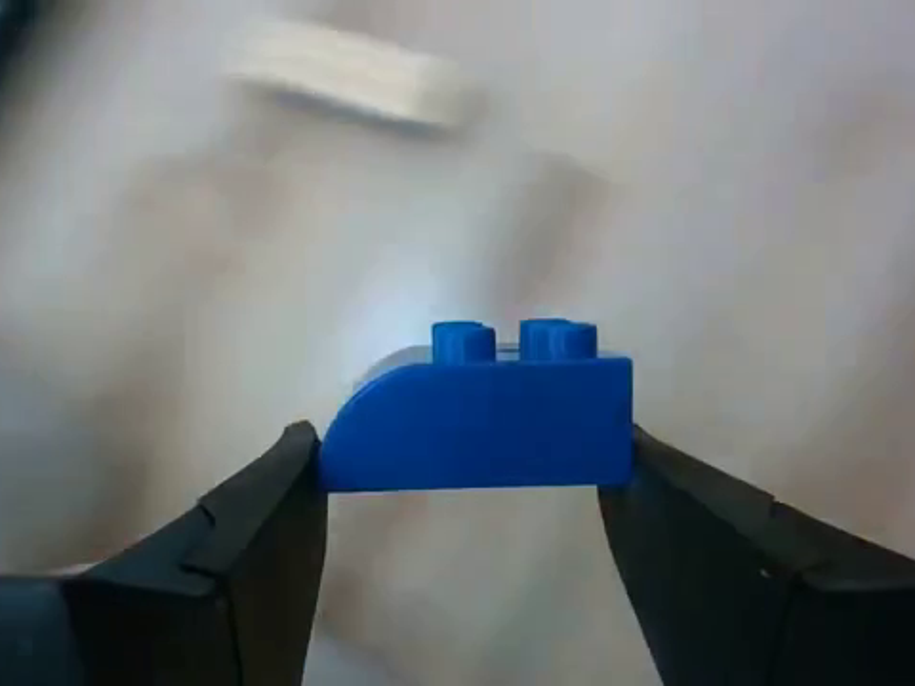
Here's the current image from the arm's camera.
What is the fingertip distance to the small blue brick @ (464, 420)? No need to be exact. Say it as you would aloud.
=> one inch
